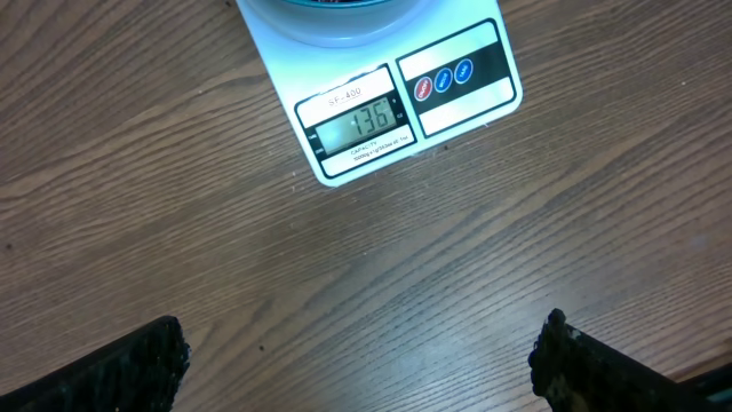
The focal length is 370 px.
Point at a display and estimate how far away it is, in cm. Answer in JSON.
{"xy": [370, 119], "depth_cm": 25.2}
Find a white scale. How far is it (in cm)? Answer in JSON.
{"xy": [387, 87], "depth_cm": 24.7}
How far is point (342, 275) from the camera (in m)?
0.290
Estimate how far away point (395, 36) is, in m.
0.238
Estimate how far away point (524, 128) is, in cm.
27.1
